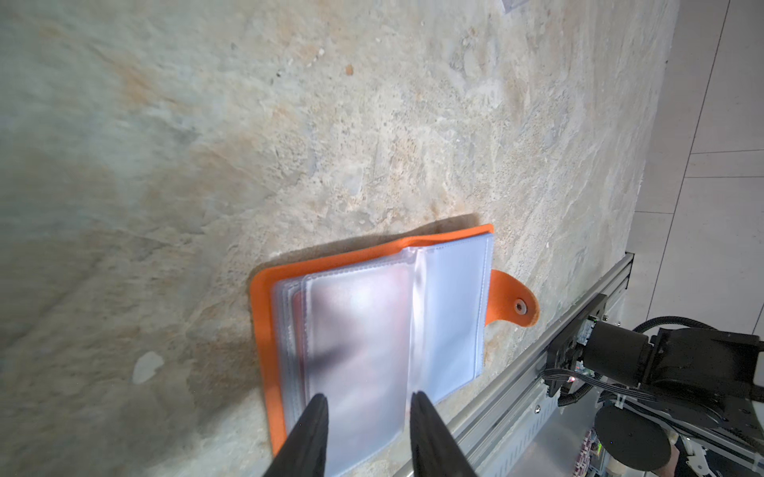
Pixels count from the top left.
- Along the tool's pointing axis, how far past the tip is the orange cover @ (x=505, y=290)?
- 9.0 cm
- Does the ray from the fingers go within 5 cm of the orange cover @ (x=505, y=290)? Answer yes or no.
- no
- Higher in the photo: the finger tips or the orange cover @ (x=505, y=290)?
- the orange cover @ (x=505, y=290)
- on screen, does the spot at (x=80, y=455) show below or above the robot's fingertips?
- below
